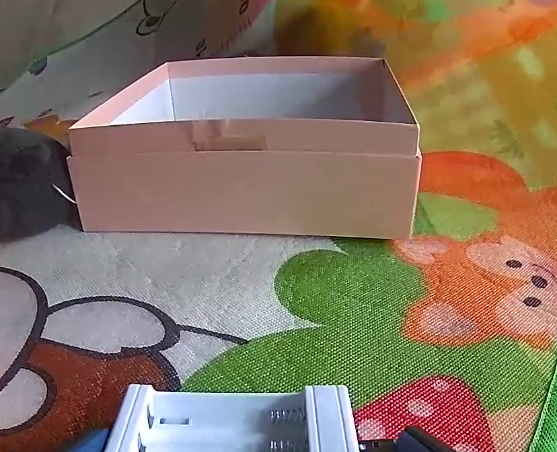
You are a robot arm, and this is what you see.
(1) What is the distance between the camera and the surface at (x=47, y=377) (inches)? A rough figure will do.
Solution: Its depth is about 7 in.
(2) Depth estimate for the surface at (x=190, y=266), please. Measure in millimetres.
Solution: Roughly 258 mm from the viewpoint.
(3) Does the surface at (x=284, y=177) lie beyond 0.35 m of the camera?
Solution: no
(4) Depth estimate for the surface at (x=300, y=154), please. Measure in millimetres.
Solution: 257 mm, roughly.
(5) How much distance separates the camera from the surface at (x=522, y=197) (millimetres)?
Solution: It's about 319 mm away.
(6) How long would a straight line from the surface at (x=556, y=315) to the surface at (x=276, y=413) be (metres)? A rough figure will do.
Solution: Roughly 0.16 m in a straight line.
